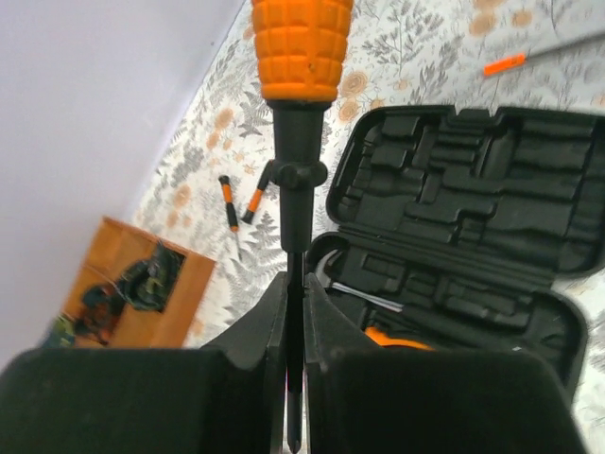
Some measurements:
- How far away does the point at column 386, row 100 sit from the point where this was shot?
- Looks like 45.1 centimetres.
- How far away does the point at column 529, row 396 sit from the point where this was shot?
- Looks like 3.2 centimetres.
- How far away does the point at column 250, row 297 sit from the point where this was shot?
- Looks like 46.9 centimetres.
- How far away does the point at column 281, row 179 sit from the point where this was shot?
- Looks like 9.9 centimetres.
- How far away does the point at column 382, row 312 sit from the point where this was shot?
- Looks like 36.0 centimetres.
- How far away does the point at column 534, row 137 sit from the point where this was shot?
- Looks like 32.7 centimetres.
